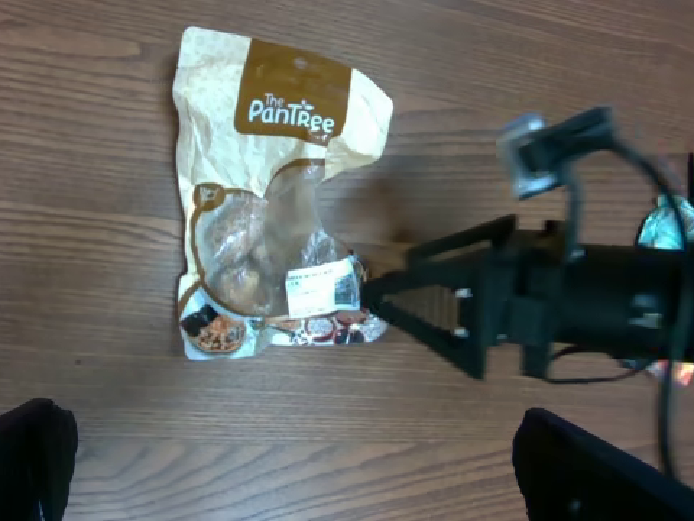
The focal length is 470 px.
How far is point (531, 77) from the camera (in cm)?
41.5
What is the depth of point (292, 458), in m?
0.36
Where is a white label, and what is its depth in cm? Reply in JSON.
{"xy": [317, 287], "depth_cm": 30.7}
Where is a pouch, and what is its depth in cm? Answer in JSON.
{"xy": [275, 190], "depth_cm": 31.5}
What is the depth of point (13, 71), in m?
0.31
